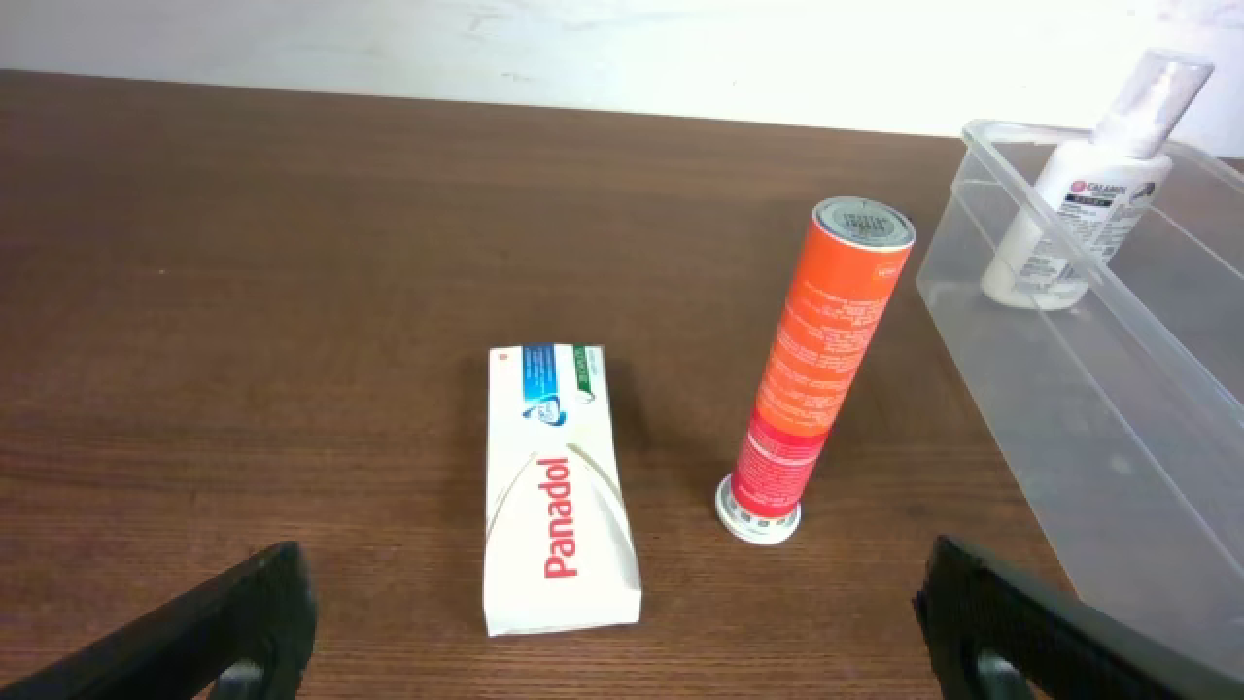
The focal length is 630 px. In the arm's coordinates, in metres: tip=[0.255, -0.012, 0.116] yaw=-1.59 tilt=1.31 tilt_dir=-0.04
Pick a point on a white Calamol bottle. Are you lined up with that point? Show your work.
White Calamol bottle: at (1108, 168)
Going straight down, the gripper lands: below the image
Error right in the image ≈ 0.251 m
Error up in the image ≈ 0.254 m
Image right, in the arm's axes = (cos(yaw), sin(yaw)) = (cos(-1.59), sin(-1.59)) = (-0.019, -1.000)
Image up, in the arm's axes = (-sin(yaw), cos(yaw)) = (1.000, -0.019)
Move = error right * image right + error up * image up = 0.251 * (-0.019, -1.000) + 0.254 * (1.000, -0.019) = (0.249, -0.256) m
New position = tip + move = (0.255, -0.012) + (0.249, -0.256) = (0.504, -0.268) m
Distance to move = sqrt(0.249^2 + (-0.256)^2) = 0.357 m
Lined up (within 0.02 m)? 0.357 >= 0.02, so no
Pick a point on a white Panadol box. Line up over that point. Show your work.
White Panadol box: at (558, 547)
Going straight down, the gripper lands: below the image
Error right in the image ≈ -0.012 m
Error up in the image ≈ 0.066 m
Image right, in the arm's axes = (cos(yaw), sin(yaw)) = (cos(-1.59), sin(-1.59)) = (-0.019, -1.000)
Image up, in the arm's axes = (-sin(yaw), cos(yaw)) = (1.000, -0.019)
Move = error right * image right + error up * image up = -0.012 * (-0.019, -1.000) + 0.066 * (1.000, -0.019) = (0.066, 0.011) m
New position = tip + move = (0.255, -0.012) + (0.066, 0.011) = (0.321, -0.001) m
Distance to move = sqrt(0.066^2 + 0.011^2) = 0.067 m
Lined up to begin with (within 0.02 m)? 0.067 >= 0.02, so no
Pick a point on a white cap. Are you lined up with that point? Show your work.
White cap: at (1169, 78)
Going straight down, the gripper lands: below the image
Error right in the image ≈ 0.259 m
Error up in the image ≈ 0.261 m
Image right, in the arm's axes = (cos(yaw), sin(yaw)) = (cos(-1.59), sin(-1.59)) = (-0.019, -1.000)
Image up, in the arm's axes = (-sin(yaw), cos(yaw)) = (1.000, -0.019)
Move = error right * image right + error up * image up = 0.259 * (-0.019, -1.000) + 0.261 * (1.000, -0.019) = (0.256, -0.264) m
New position = tip + move = (0.255, -0.012) + (0.256, -0.264) = (0.511, -0.276) m
Distance to move = sqrt(0.256^2 + (-0.264)^2) = 0.368 m
Lined up (within 0.02 m)? 0.368 >= 0.02, so no
